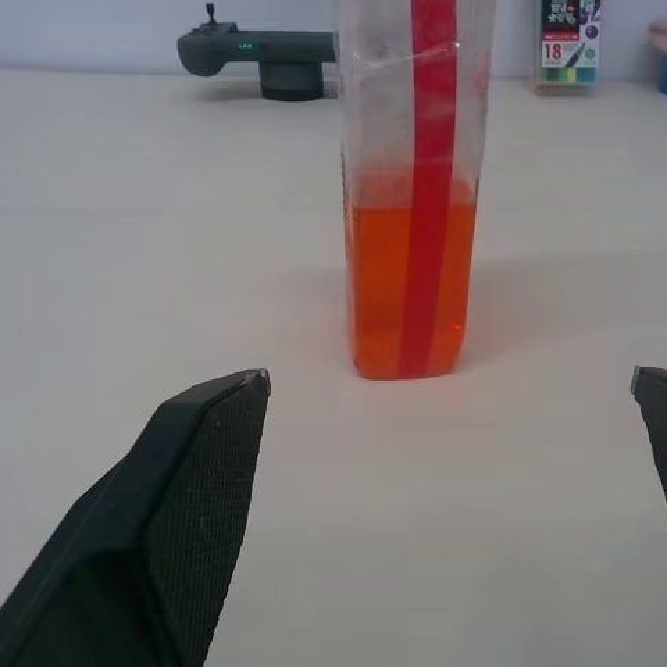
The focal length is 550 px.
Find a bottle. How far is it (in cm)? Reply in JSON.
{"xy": [414, 56], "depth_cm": 15.2}
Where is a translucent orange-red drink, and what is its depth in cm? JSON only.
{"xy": [377, 232], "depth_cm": 17.7}
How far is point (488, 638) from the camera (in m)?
0.125
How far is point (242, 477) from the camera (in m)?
0.087
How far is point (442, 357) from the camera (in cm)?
20.5
